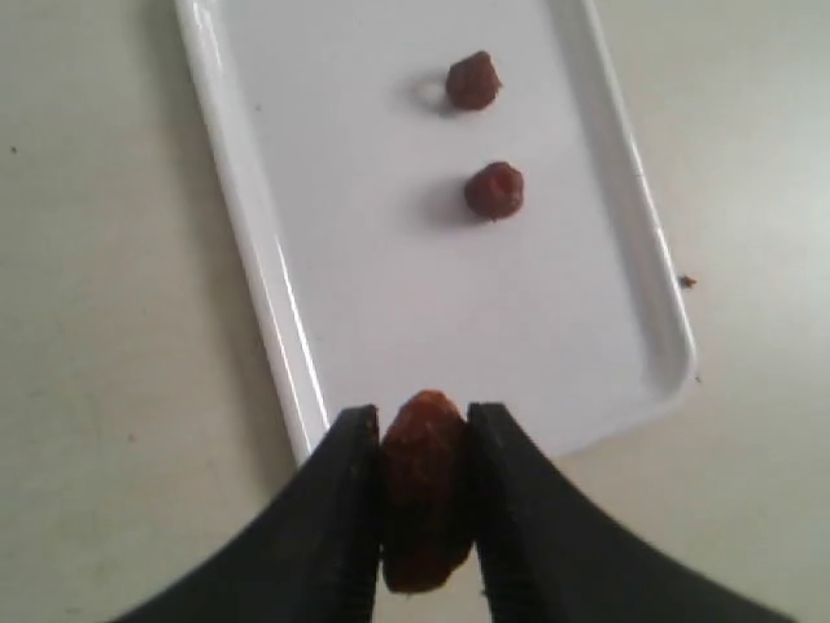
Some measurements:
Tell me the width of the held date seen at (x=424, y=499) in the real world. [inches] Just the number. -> 0.6
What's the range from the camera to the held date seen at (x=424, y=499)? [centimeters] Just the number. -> 10.2
